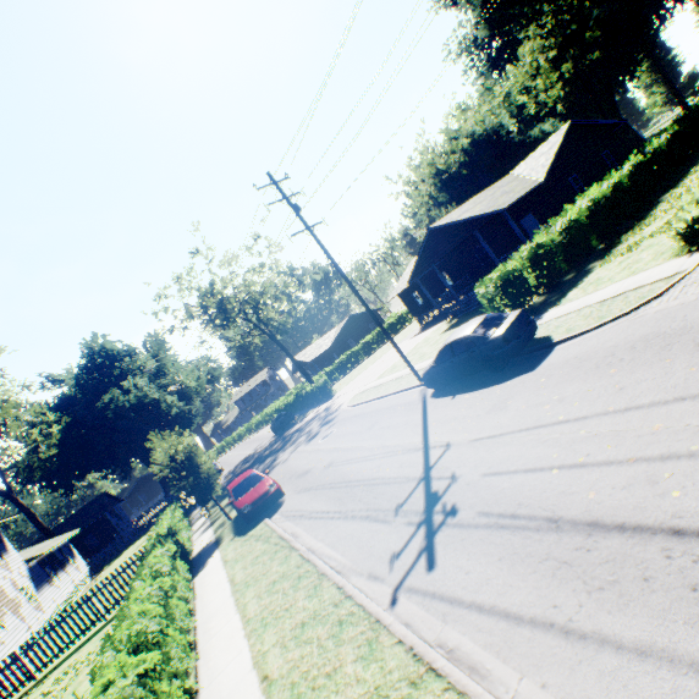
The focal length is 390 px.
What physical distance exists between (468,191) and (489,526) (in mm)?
59589

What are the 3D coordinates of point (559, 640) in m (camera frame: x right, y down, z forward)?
(2.17, 3.03, 4.01)

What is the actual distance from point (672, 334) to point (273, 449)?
98.6 feet

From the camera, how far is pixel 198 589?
1263 cm

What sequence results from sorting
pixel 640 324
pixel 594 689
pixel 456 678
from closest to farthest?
pixel 594 689, pixel 456 678, pixel 640 324

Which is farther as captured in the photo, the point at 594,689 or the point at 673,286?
the point at 673,286

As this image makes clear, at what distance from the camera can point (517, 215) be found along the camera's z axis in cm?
2904

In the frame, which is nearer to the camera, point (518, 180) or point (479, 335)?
point (479, 335)

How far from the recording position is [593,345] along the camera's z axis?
991 cm

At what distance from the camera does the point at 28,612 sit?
2391 cm

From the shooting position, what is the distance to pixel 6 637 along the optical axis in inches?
819

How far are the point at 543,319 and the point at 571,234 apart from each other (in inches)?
311

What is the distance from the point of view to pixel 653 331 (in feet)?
28.0

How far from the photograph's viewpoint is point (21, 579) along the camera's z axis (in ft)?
84.1

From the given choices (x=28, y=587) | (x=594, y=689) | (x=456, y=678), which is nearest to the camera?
(x=594, y=689)

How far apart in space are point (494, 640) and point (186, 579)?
12.5 meters

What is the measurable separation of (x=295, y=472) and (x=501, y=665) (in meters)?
16.2

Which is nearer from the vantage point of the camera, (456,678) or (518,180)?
(456,678)

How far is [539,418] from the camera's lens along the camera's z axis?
8.36 meters

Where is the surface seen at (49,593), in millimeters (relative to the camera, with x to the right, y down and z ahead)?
(-21896, 17819, 27472)

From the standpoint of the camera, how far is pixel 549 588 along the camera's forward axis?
463 cm

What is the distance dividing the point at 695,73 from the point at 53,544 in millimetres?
122923

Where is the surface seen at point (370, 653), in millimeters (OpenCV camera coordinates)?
(296, 4248, 5332)
